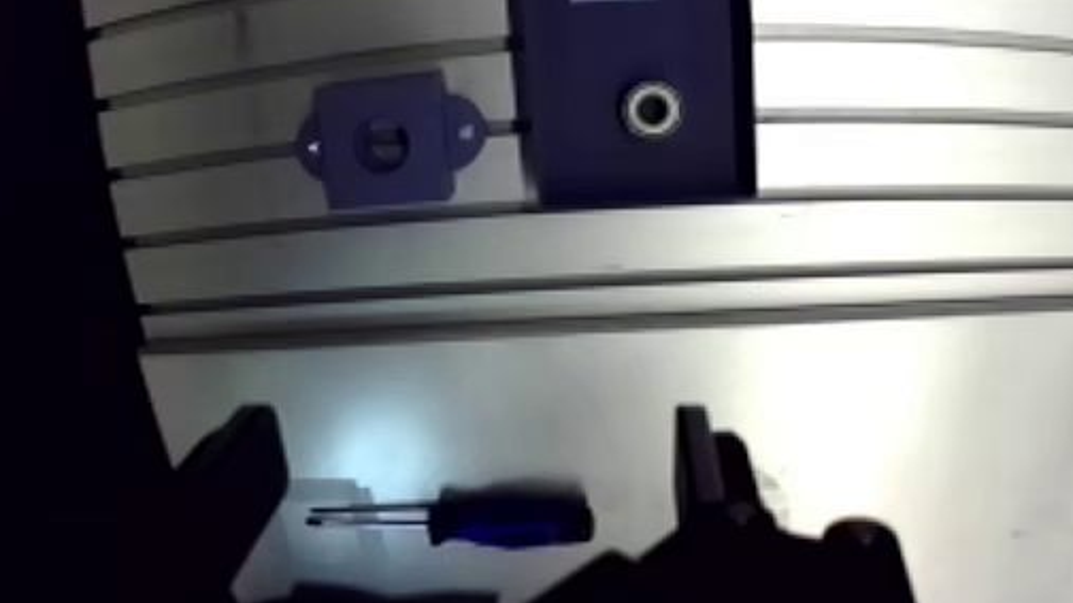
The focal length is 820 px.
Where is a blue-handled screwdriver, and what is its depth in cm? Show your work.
Position in the image: (480, 520)
Edge pixels: (449, 486), (449, 542)
Size in pixels = 542 - 486 = 56 px
Real size ~ 3.9 cm
Distance = focal length * real size / size in pixels = 820 * 3.9 / 56 = 57.1 cm
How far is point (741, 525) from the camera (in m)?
0.120
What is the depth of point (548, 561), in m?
0.578
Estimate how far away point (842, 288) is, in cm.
51.3
